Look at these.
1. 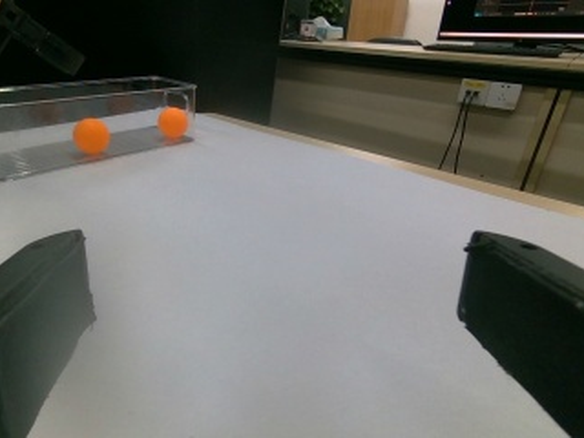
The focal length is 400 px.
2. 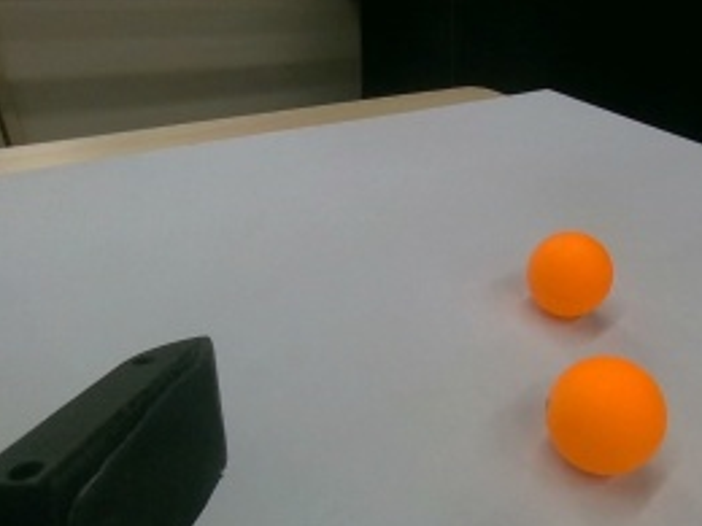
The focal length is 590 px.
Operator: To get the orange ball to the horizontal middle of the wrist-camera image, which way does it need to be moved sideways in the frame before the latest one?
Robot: Right
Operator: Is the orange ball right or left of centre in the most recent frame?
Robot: Right
